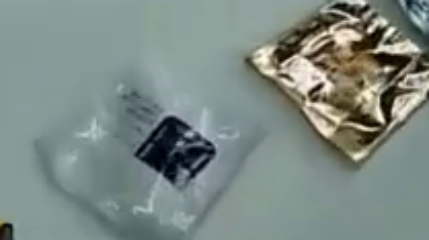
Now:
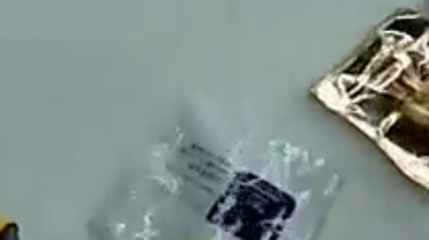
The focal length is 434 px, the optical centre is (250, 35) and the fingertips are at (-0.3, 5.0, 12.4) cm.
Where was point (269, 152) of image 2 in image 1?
[201, 104]
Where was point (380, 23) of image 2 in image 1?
[323, 4]
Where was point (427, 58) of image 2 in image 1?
[363, 38]
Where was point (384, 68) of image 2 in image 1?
[319, 43]
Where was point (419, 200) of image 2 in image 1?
[338, 160]
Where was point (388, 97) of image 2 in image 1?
[319, 68]
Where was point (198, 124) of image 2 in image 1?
[142, 76]
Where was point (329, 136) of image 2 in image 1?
[257, 97]
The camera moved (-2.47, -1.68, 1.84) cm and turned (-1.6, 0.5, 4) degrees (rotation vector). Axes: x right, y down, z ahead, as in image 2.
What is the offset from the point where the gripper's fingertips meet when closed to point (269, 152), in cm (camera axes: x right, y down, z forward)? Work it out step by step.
Same point in image 1: (201, 104)
Lens distortion: small
Without the rotation = (201, 104) rotated by (1.6, -0.5, -4) degrees = (202, 95)
Shift in x = 202 - 269 = -67 px
Pixels from centre = 202 - 250 = -48 px
Depth = (focal length * move right - pixels from centre * move ahead) / shift = (434 * (-2.47) - (-48) * 1.84) / (-67) = (-1071.98 - (-88.32)) / (-67) = -983.66 / (-67) = 14.7 cm
Right of the camera = (x - centre x) * depth / focal length = (269 - 250) * 14.7 / 434 = 0.6 cm
Down from the camera = (y - centre y) * depth / focal length = (152 - 35) * 14.7 / 434 = 4.0 cm
Offset = (right, down, depth) - fingertips = (0.6, 4.0, 14.7) - (-0.3, 5.0, 12.4) = (0.9, -1.0, 2.3) cm
Is that point where the fingertips would close? no
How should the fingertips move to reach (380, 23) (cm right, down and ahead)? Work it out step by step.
Same point in image 1: (323, 4)
Lens distortion: small
Without the rotation = (323, 4) rotated by (1.6, -0.5, -4) degrees = (317, -13)
Shift in x = 317 - 380 = -63 px
Pixels from centre = 317 - 250 = 67 px
Depth = (focal length * move right - pixels from centre * move ahead) / shift = (434 * (-2.47) - 67 * 1.84) / (-63) = (-1071.98 - 123.28) / (-63) = -1195.26 / (-63) = 19.0 cm
Right of the camera: about 5.9 cm
Down from the camera: about -0.5 cm
Offset = (right, down, depth) - fingertips = (5.9, -0.5, 19.0) - (-0.3, 5.0, 12.4) = (6.2, -5.5, 6.6) cm
Is that point where the fingertips would close? no
